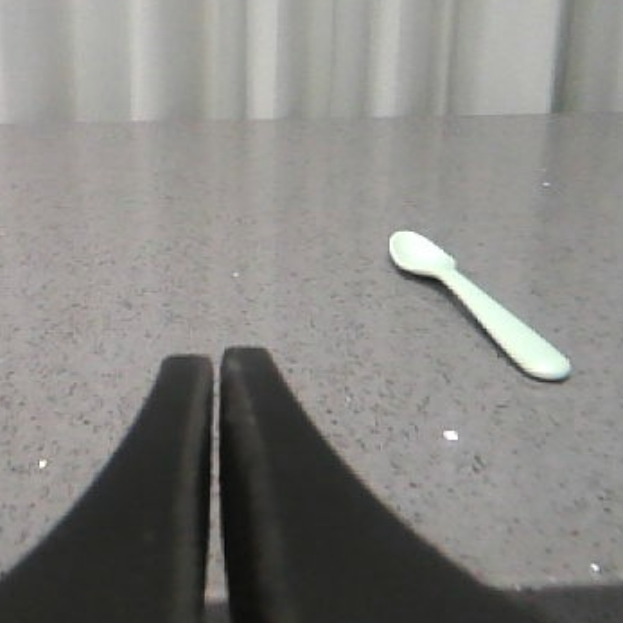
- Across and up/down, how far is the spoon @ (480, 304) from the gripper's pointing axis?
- right 14.1 centimeters / down 14.9 centimeters
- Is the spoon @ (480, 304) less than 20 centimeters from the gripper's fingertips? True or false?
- false
